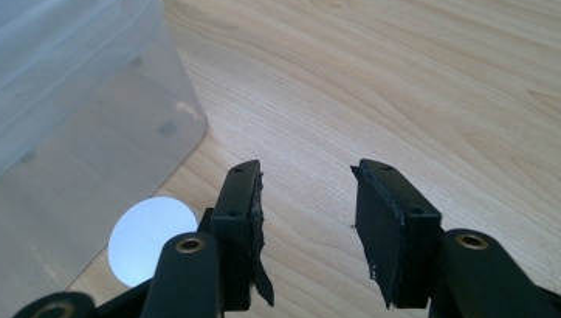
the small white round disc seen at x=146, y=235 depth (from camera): 144mm.
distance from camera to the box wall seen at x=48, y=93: 124mm.
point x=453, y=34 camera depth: 255mm.
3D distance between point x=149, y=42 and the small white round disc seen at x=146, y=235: 85mm.
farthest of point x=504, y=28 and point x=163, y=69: Point x=504, y=28.
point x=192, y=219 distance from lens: 146mm.
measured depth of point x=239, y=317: 173mm.
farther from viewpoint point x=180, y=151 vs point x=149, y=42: Point x=180, y=151.
